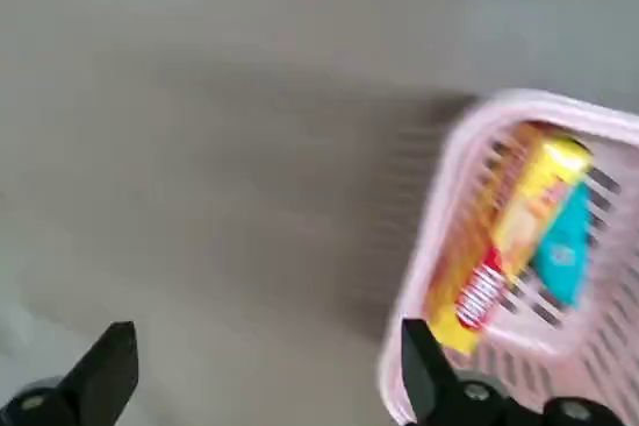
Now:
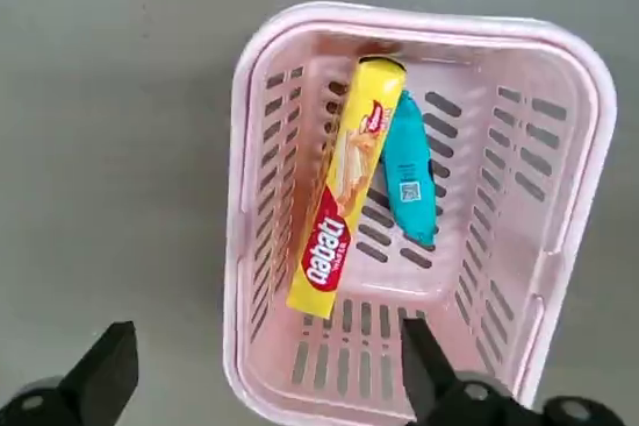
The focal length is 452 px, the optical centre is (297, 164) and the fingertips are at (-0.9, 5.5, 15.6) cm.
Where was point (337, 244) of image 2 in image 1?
[492, 292]
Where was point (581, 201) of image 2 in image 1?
out of view
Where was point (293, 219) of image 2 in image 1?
[449, 260]
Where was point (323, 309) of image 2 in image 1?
[463, 345]
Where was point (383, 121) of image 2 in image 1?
[561, 195]
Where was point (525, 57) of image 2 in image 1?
out of view
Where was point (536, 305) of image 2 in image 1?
out of view
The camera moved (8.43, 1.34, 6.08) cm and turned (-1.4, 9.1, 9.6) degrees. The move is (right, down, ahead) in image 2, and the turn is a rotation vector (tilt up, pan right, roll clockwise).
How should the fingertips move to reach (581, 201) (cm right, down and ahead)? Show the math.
Same point in image 1: out of view, so can't triangulate
Depth ≈ 23.8 cm
Right of the camera ≈ 15.1 cm
Down from the camera ≈ 2.0 cm
Offset = (right, down, depth) - fingertips = (15.1, 2.0, 23.8) - (-0.9, 5.5, 15.6) = (16.0, -3.5, 8.2) cm
Would the fingertips close on that exact spot? no
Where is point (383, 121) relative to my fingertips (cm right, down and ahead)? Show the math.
Same point in image 1: (561, 195)
Lens distortion: small
Corrected for the turn = (561, 195) rotated by (1.4, -9.1, -9.6) degrees = (473, 147)
Disparity in x = 473 - 383 = 90 px
Pixels from centre = 473 - 297 = 176 px
Depth = (focal length · move right - pixels from centre · move ahead) / disparity = (452 · 8.43 - 176 · 6.08) / 90 = (3810.36 - 1070.08) / 90 = 2740.28 / 90 = 30.4 cm
Right of the camera = (x - centre x) · depth / focal length = (383 - 297) · 30.4 / 452 = 5.8 cm
Down from the camera = (y - centre y) · depth / focal length = (121 - 164) · 30.4 / 452 = -2.9 cm
Offset = (right, down, depth) - fingertips = (5.8, -2.9, 30.4) - (-0.9, 5.5, 15.6) = (6.7, -8.4, 14.8) cm
Would the fingertips close on that exact spot? no
